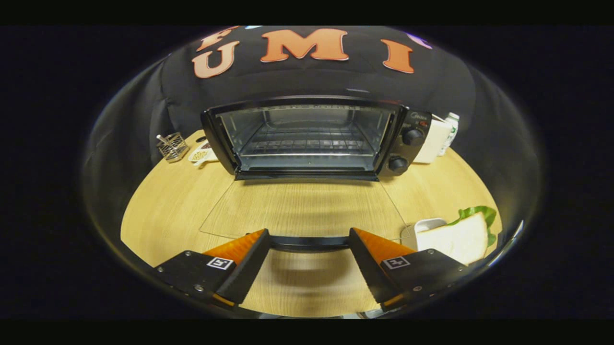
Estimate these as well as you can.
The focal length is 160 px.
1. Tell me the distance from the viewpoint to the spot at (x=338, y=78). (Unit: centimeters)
Roughly 50.7 cm.
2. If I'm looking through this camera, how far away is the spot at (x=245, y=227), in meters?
I'd say 0.243 m.
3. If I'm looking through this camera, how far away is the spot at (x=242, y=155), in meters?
Somewhere near 0.298 m.
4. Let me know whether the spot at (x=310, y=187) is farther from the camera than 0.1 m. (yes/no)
yes
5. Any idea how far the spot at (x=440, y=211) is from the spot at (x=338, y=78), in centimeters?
I'd say 63.3 cm.
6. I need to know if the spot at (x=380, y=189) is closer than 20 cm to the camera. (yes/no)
no
